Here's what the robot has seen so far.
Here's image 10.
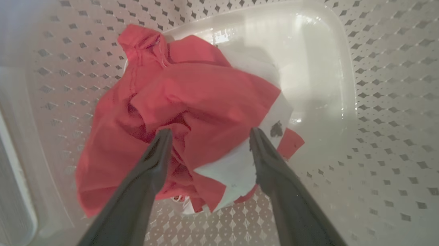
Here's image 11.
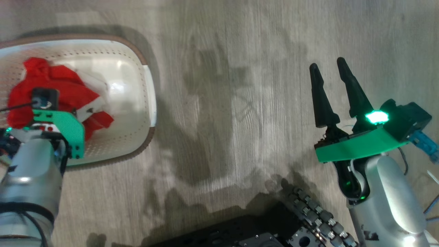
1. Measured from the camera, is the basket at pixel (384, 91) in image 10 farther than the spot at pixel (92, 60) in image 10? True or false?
False.
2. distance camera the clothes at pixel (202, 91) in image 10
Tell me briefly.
Estimated at 15.0 centimetres.
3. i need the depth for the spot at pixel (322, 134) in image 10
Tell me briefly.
Roughly 23.7 centimetres from the viewpoint.
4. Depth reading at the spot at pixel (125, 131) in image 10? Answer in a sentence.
I'd estimate 16.3 centimetres.
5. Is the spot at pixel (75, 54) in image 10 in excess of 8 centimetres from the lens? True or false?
True.
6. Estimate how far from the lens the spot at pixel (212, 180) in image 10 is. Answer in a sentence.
It's about 14.9 centimetres away.
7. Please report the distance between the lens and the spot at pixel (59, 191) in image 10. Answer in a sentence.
Its depth is about 15.7 centimetres.
